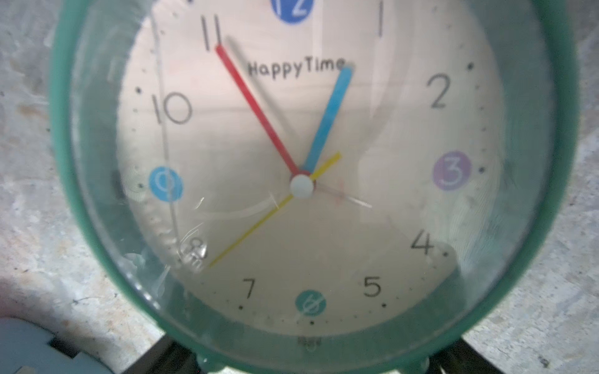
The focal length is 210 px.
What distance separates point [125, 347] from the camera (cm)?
12.2 centimeters

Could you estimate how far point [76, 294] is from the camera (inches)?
4.5 inches

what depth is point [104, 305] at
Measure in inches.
4.5 inches

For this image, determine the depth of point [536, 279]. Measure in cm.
10.4 centimeters

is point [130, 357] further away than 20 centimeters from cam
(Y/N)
N

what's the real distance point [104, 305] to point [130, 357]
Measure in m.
0.035 meters

